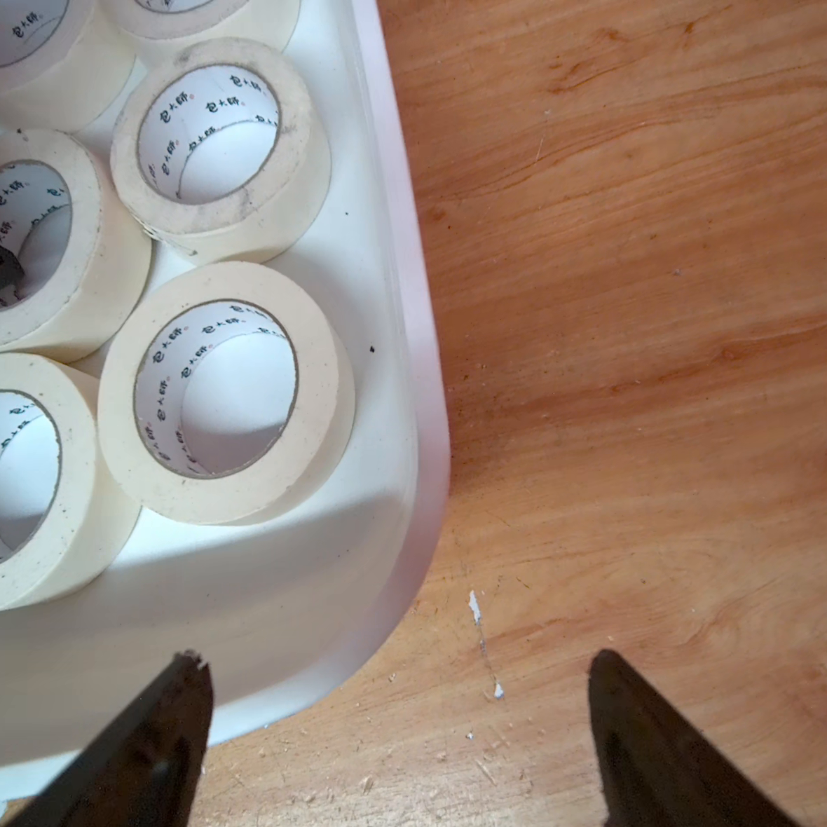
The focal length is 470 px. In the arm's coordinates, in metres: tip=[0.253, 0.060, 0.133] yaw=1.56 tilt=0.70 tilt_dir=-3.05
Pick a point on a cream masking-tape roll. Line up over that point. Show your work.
Cream masking-tape roll: pixel (9, 515)
Where the gripper would land: (420, 597)
Gap right in the image: about -0.181 m
Gap up in the image: about 0.031 m
Image right, in the arm's axes = (cos(yaw), sin(yaw)) = (cos(1.56), sin(1.56)) = (0.011, 1.000)
Image up, in the arm's axes = (-sin(yaw), cos(yaw)) = (-1.000, 0.011)
Move = gap right * image right + gap up * image up = -0.181 * (0.011, 1.000) + 0.031 * (-1.000, 0.011) = (-0.033, -0.181) m
New position = tip + move = (0.253, 0.060) + (-0.033, -0.181) = (0.220, -0.121) m
Length of the move = sqrt((-0.033)^2 + (-0.181)^2) = 0.184 m
Lined up before moving (within 0.02 m)? 0.184 >= 0.02, so no
